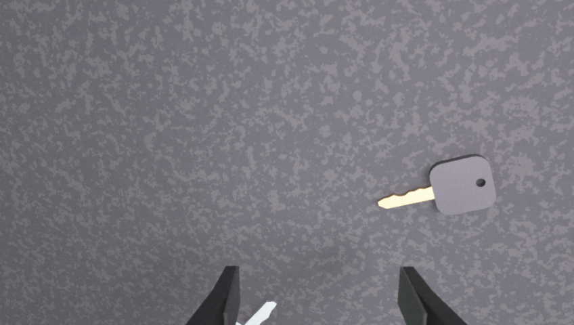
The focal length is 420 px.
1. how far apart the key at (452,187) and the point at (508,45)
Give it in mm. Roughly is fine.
Approximately 62 millimeters.
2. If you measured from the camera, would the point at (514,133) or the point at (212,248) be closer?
the point at (514,133)
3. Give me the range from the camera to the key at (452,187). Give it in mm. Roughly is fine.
About 185 millimeters.
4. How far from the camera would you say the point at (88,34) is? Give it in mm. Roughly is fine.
The point at (88,34) sits about 201 millimeters away.
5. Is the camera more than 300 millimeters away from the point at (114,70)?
no
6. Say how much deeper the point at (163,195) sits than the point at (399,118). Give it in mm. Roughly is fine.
I'd say 39 millimeters.
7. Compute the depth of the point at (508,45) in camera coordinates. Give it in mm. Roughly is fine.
Its depth is about 166 millimeters.
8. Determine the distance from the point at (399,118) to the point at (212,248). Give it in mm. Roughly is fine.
About 119 millimeters.
